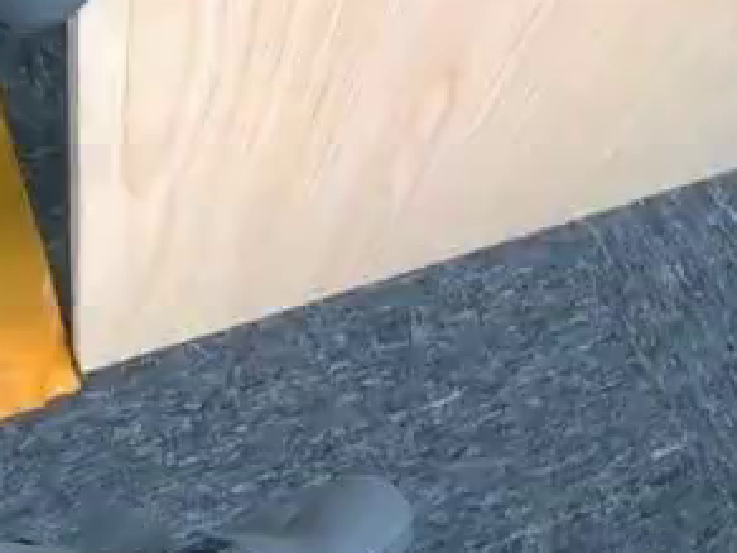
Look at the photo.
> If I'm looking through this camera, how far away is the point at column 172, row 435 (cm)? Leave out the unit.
77.6
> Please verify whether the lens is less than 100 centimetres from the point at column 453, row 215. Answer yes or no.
yes
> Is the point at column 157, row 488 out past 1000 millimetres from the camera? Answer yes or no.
no
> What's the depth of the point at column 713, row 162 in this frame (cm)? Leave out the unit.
93.5
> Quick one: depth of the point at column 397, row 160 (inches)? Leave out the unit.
25.8
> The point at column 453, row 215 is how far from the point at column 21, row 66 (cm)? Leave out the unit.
36.9
